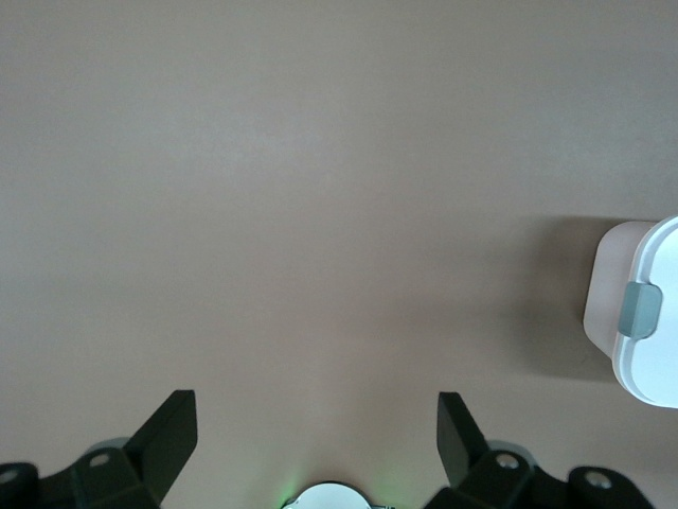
> How far away does the surface at x=660, y=329 sit from the point where this was shot? Measure in inches. Roughly is fine.
19 inches.
> Tell me the distance between the surface at x=445, y=421 and the surface at x=37, y=350. Measure in inches. Roughly is fine.
32 inches.
> What's the 3D distance the surface at x=128, y=457 to the surface at x=660, y=329? Measure in inches. Roughly is fine.
22 inches.
> In this picture, how far from the camera is the surface at x=348, y=354? Measure in inches. Roughly is fine.
26 inches.
> What's the camera depth reading for the surface at x=128, y=457? Measure in inches. Roughly is fine.
4 inches.
> Can you tell how far the surface at x=138, y=229 is from the camera? Measure in inches. Roughly is fine.
26 inches.
